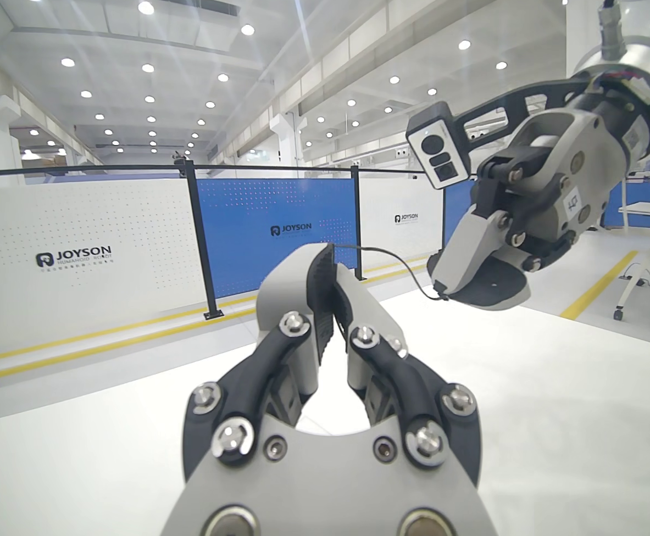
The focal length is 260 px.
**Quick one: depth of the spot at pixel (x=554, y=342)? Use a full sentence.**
The spot at pixel (x=554, y=342) sits 433 millimetres from the camera.

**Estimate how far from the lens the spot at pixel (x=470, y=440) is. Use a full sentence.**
From the viewpoint of this photo, the spot at pixel (x=470, y=440) is 61 millimetres away.

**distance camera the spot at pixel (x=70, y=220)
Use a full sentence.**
The z-distance from the camera to the spot at pixel (x=70, y=220) is 1557 millimetres.

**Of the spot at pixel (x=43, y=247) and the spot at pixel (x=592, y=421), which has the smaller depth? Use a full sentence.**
In the depth comparison of the spot at pixel (x=43, y=247) and the spot at pixel (x=592, y=421), the closer one is the spot at pixel (x=592, y=421).

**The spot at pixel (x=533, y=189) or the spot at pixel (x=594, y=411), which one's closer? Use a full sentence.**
Of the spot at pixel (x=594, y=411) and the spot at pixel (x=533, y=189), the lower depth value goes to the spot at pixel (x=533, y=189).

